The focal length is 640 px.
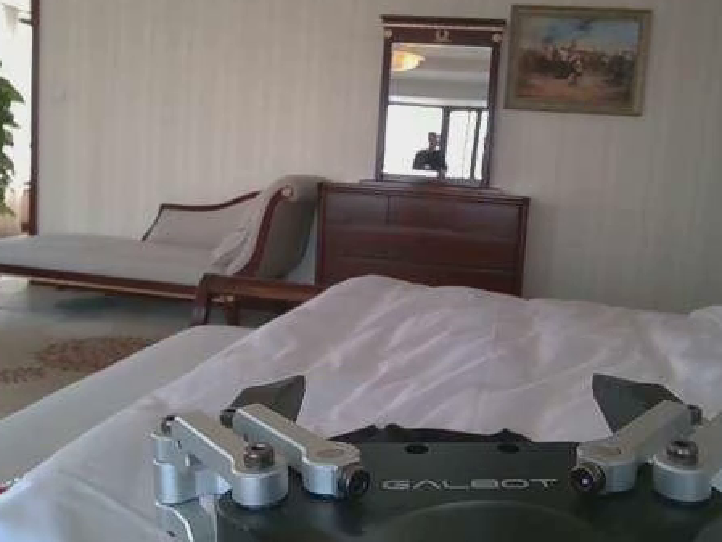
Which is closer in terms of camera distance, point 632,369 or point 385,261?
point 632,369

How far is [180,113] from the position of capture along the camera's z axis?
13.449 ft

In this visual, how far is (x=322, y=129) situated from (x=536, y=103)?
130.1 centimetres

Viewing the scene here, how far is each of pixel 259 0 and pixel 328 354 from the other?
130.00 inches

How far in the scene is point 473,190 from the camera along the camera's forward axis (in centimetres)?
342.0

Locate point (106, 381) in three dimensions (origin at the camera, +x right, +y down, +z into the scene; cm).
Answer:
(-56.5, 24.7, 147.9)

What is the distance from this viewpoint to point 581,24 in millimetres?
3491

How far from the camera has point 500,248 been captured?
3.318m

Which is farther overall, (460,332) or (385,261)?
(385,261)

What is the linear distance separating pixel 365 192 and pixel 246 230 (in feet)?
2.193

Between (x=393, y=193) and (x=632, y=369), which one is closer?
(x=632, y=369)

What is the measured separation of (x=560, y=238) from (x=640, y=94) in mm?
949

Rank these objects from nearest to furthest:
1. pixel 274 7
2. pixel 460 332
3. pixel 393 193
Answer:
pixel 460 332, pixel 393 193, pixel 274 7

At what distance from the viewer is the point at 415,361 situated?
117.4 cm

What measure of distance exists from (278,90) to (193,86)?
56.0 cm

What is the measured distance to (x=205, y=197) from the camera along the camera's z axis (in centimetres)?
414.6

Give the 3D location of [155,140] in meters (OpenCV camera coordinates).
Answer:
(-1.316, -0.840, 4.163)

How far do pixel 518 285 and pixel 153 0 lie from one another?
2.871 m

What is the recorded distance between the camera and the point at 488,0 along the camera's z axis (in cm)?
359.7

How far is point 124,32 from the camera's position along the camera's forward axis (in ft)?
13.464

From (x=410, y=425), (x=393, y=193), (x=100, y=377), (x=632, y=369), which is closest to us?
(x=410, y=425)

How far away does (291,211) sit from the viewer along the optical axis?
3.428 metres

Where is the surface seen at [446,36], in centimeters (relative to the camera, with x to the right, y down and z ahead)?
(49.6, -137.0, 361.9)
